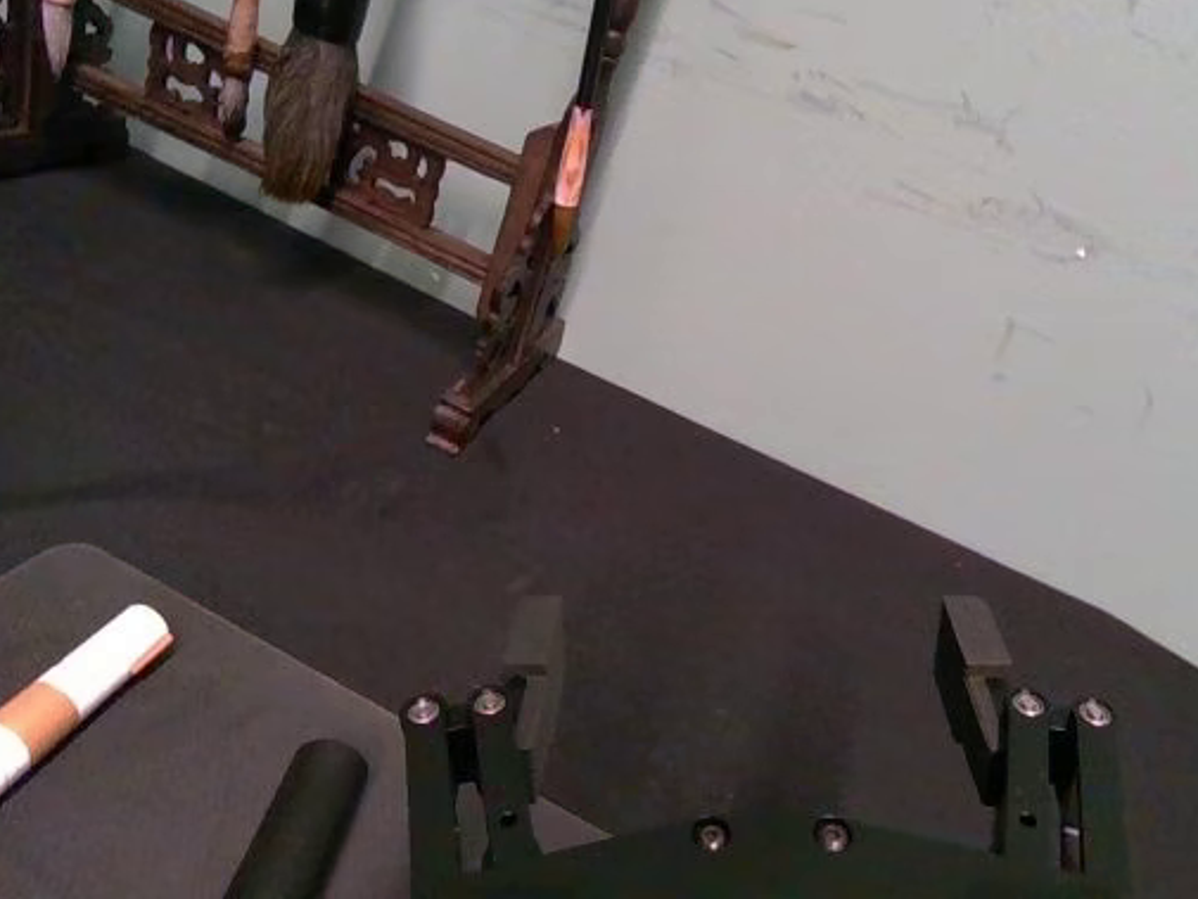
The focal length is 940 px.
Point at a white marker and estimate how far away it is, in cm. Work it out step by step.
Pixel: (15, 738)
Edges: (25, 689), (68, 737)
Size in the image = sqrt((68 - 25)^2 + (737 - 689)^2) = 64 px
True size: about 1.5 cm
Depth = focal length * true size / size in the image = 940 * 1.5 / 64 = 22.0 cm
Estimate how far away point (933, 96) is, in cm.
36.3
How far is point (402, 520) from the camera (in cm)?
32.5
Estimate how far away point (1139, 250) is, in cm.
36.1
